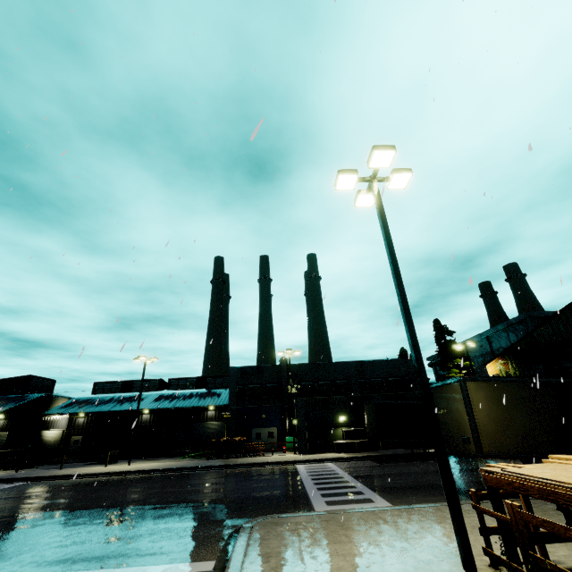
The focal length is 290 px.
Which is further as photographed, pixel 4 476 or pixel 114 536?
pixel 4 476

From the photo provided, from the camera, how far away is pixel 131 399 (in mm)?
40875

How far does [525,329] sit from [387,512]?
159ft

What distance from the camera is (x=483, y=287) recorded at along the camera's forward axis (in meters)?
60.9

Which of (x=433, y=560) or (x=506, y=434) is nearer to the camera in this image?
(x=433, y=560)

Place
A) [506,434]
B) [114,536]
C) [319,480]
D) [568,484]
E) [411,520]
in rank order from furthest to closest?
[319,480]
[506,434]
[114,536]
[411,520]
[568,484]

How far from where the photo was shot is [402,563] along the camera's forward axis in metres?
5.68

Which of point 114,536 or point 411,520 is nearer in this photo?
point 411,520

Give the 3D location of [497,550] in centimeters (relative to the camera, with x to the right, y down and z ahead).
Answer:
(444, 555, 601)

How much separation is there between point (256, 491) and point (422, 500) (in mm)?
7664

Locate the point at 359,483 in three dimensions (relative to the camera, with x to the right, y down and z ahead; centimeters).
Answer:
(378, 1011, 1467)

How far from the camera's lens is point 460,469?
16.7m

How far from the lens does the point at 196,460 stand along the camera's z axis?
1078 inches

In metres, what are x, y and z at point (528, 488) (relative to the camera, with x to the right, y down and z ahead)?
(3.92, 3.27, 4.62)

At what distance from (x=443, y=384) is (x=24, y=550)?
50.8ft

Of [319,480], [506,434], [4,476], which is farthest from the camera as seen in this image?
[4,476]

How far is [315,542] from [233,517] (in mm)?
4658

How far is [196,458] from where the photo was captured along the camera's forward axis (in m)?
30.8

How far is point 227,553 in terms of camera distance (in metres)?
7.08

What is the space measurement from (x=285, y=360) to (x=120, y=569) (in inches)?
1242

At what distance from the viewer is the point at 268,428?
35344 millimetres

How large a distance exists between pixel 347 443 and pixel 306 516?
65.3ft

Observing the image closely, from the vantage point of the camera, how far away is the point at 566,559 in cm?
549
